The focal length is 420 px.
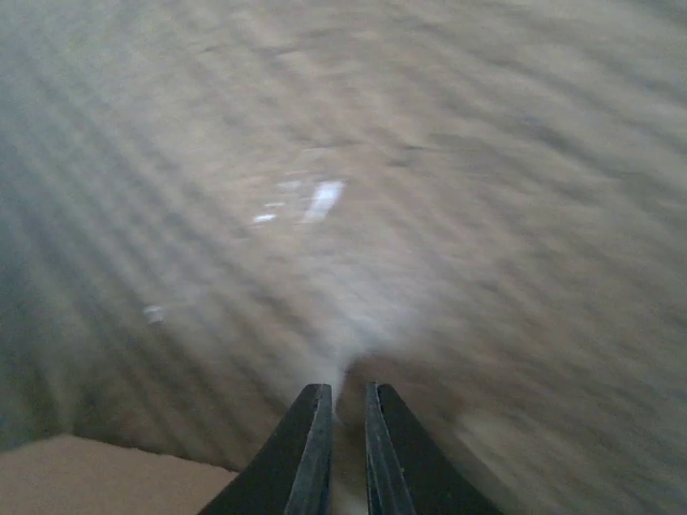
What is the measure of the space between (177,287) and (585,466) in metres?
0.109

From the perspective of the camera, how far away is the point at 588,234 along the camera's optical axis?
3.24 inches

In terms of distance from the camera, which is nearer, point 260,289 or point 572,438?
point 572,438

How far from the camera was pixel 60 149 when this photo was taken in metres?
0.144

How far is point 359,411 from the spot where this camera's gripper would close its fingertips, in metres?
0.006

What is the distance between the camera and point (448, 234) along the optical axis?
0.093 metres

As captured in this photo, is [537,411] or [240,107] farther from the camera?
[240,107]

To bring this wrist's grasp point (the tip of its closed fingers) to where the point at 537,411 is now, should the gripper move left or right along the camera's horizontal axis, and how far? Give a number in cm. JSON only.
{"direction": "right", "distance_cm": 3.8}

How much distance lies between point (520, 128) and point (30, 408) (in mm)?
179

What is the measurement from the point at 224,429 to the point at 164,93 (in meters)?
0.100

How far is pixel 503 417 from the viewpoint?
0.287ft

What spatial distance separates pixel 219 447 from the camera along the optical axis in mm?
115

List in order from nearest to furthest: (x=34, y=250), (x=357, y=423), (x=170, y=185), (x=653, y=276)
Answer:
(x=653, y=276), (x=357, y=423), (x=170, y=185), (x=34, y=250)

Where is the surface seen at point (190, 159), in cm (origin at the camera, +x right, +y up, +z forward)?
(-4.4, 2.9, 12.2)

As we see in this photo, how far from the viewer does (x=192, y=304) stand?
0.120 meters

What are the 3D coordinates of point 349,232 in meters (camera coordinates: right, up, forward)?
(0.002, 0.006, 0.102)

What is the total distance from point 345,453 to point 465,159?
0.074 metres

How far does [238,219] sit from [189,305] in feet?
0.097

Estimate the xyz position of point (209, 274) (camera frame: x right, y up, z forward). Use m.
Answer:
(-0.037, -0.005, 0.118)

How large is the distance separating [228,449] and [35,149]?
0.126 metres

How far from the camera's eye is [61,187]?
143mm

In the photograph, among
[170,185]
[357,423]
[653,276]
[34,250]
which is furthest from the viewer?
[34,250]

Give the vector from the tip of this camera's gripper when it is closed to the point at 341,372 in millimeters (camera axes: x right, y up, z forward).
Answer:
(-1, 6, 7)

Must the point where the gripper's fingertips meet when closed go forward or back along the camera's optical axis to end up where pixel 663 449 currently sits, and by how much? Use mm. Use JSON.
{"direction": "back", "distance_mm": 18}

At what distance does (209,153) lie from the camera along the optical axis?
0.390ft

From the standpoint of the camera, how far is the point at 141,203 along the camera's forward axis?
0.129 m

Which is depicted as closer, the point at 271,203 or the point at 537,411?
the point at 537,411
